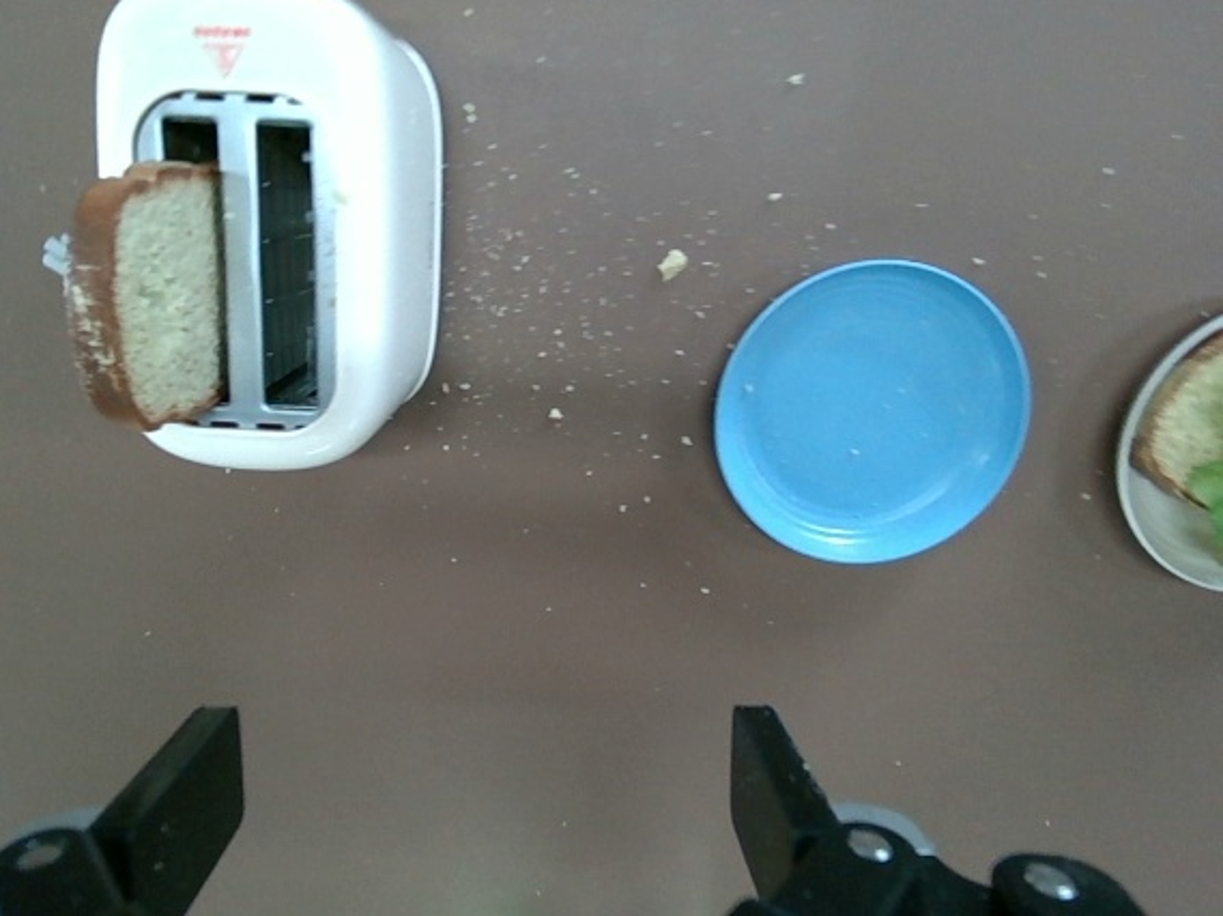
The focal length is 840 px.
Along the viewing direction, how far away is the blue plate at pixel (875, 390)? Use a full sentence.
From where the picture was taken, the blue plate at pixel (875, 390) is about 534 millimetres away.

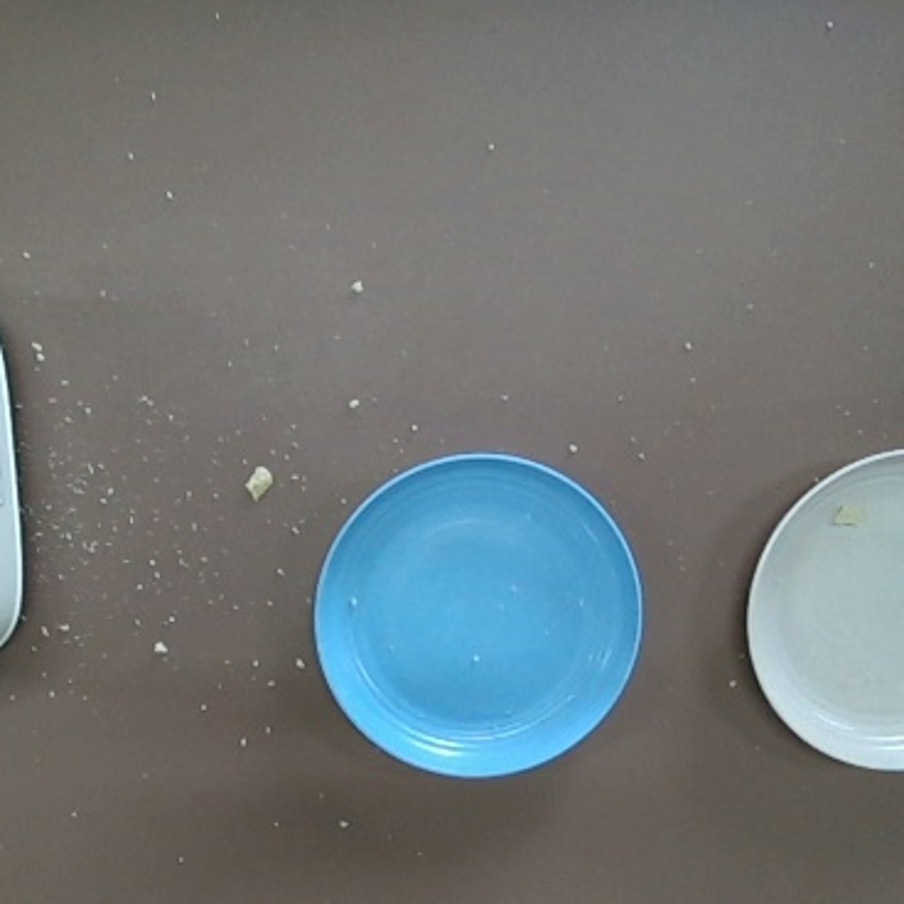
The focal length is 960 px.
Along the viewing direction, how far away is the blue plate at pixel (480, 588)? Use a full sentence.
From where the picture was taken, the blue plate at pixel (480, 588) is about 586 millimetres away.

